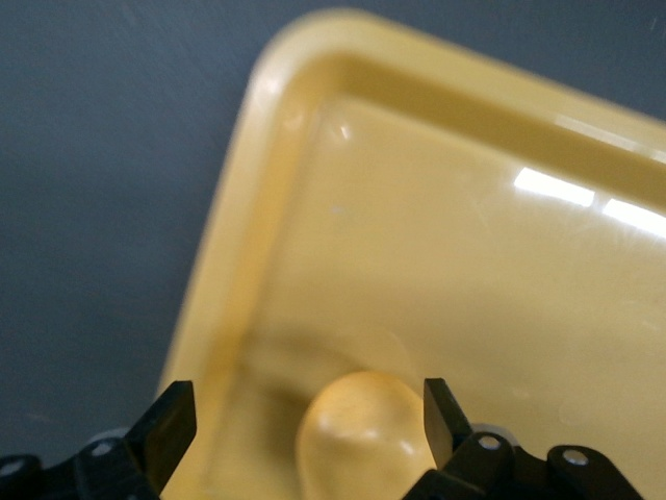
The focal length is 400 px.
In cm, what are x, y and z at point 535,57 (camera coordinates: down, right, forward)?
(-9.0, 9.1, 18.3)

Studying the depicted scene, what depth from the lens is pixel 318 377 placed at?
20.1 centimetres

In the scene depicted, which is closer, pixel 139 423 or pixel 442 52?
pixel 139 423

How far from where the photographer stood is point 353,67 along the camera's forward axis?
0.559 ft

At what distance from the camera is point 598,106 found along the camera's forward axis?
0.163 m

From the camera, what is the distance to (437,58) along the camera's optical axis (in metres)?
0.163

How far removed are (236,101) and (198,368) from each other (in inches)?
4.88

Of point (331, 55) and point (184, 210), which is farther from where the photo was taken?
point (184, 210)

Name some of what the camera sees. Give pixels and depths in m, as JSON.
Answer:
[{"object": "potato", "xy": [359, 433], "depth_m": 0.185}]

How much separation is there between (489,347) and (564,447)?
0.326 ft

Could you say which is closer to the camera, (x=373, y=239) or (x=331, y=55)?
(x=331, y=55)

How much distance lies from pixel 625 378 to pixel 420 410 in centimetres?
10.6

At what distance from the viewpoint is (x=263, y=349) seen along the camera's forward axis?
0.655ft

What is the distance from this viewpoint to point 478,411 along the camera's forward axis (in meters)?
0.204

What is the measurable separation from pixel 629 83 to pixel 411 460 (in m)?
0.202

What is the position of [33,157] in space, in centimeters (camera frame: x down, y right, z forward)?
(-4.6, -14.4, 19.0)

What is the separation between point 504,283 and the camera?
195 millimetres

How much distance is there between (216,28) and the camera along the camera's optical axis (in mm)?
182
